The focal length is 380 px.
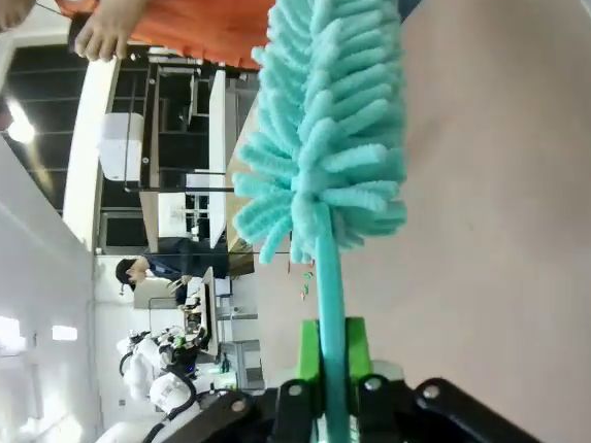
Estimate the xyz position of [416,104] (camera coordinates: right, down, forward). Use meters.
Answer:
(0.159, -0.155, 0.463)

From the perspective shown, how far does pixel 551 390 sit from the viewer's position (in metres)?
0.252

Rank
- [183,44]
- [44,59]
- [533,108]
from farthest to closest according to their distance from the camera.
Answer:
[44,59]
[183,44]
[533,108]

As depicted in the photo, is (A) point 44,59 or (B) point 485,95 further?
(A) point 44,59

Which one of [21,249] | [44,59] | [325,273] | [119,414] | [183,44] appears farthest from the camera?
[119,414]

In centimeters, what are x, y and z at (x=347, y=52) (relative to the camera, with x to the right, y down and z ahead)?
(2.4, -7.7, 15.9)

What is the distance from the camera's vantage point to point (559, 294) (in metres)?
0.262

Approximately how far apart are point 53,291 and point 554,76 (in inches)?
193.23

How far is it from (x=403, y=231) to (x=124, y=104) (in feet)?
20.501

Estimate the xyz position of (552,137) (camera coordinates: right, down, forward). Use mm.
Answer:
(225, -76, 271)

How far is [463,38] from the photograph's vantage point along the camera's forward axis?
36.4 centimetres

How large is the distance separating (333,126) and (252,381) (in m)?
2.650

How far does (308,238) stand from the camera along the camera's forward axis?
14.7 centimetres

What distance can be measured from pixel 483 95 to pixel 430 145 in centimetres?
10.3

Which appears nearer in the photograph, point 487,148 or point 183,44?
point 487,148

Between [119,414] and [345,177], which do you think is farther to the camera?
[119,414]

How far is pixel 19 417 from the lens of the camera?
233.4 centimetres

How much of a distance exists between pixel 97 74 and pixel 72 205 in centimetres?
213.0

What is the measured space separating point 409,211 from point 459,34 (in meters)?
0.237

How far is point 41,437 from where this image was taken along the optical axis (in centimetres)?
269.0

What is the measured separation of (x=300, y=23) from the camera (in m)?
0.171

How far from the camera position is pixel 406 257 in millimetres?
486

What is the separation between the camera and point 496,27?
0.316m
